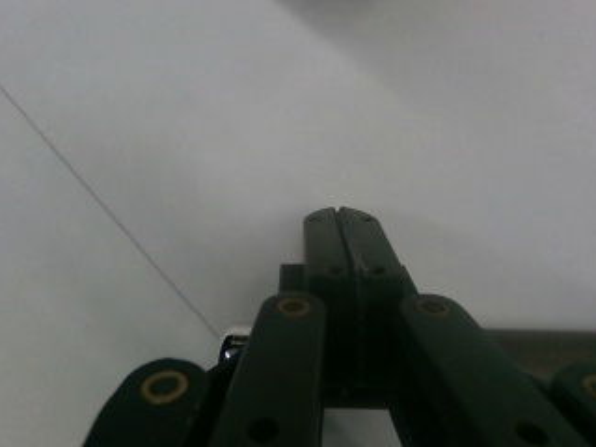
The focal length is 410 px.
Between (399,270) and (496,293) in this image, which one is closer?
(399,270)

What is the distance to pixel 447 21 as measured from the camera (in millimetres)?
120

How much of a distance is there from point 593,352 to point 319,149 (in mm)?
82

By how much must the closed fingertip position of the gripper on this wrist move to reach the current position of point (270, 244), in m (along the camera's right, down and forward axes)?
(-0.017, 0.000, 0.003)

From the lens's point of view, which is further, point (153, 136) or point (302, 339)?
point (153, 136)

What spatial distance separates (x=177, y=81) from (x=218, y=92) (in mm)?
14

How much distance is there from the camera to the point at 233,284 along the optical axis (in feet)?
0.377

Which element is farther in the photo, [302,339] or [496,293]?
[496,293]

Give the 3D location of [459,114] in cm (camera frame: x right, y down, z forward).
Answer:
(4.6, -3.1, 11.5)

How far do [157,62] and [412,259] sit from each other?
0.099m

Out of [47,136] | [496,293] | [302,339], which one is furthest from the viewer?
[47,136]

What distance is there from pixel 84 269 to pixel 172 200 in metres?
0.033

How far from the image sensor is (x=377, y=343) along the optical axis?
0.246ft

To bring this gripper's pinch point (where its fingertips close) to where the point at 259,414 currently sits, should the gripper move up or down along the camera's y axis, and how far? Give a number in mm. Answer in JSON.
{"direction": "down", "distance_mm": 16}

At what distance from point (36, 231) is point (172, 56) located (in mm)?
69

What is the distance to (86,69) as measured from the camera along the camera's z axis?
0.431ft

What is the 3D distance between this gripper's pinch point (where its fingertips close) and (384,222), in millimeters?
16

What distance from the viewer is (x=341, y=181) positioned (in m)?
0.116

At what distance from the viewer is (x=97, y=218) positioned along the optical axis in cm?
12.3

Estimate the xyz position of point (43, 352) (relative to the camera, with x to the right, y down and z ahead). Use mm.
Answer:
(-74, 38, 118)

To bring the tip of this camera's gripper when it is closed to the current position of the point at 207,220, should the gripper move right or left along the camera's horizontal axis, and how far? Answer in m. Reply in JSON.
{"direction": "left", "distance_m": 0.036}

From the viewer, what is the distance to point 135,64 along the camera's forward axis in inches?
5.11

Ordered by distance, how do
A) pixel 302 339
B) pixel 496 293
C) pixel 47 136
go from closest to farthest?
pixel 302 339 < pixel 496 293 < pixel 47 136

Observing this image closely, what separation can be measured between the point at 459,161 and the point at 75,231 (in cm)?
11.5

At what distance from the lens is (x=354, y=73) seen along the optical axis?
121mm

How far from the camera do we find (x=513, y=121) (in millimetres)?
113

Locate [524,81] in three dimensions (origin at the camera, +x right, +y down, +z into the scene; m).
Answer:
(0.065, -0.041, 0.115)
